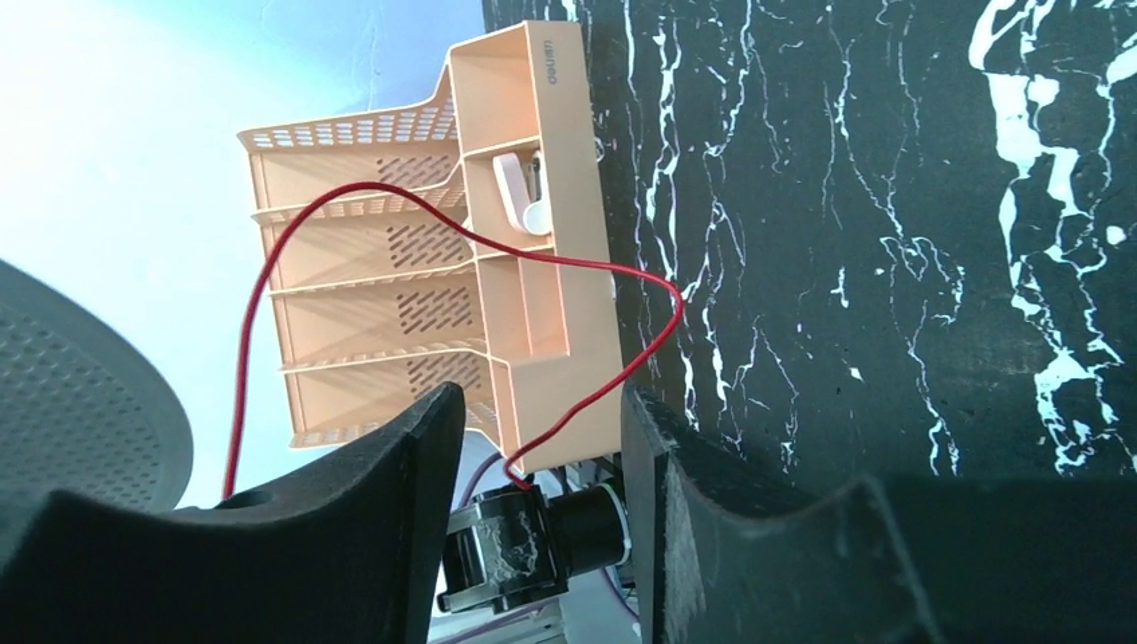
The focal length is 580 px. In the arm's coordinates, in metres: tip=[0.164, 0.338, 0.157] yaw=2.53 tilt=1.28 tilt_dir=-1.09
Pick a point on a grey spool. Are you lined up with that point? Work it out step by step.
Grey spool: at (97, 439)
Spot straight below the gripper: (946, 324)
Offset right in the image ≈ -0.030 m
Offset up in the image ≈ -0.009 m
Image right, in the arm's axes = (cos(yaw), sin(yaw)) = (cos(2.53), sin(2.53)) = (-0.819, 0.574)
Image up, in the arm's axes = (-sin(yaw), cos(yaw)) = (-0.574, -0.819)
Move = offset right * image right + offset up * image up = -0.030 * (-0.819, 0.574) + (-0.009) * (-0.574, -0.819) = (0.030, -0.010) m
New position = tip + move = (0.164, 0.338) + (0.030, -0.010) = (0.194, 0.328) m
Length of the move = sqrt(0.030^2 + (-0.010)^2) = 0.032 m
Lined up (within 0.02 m)? 0.032 >= 0.02, so no
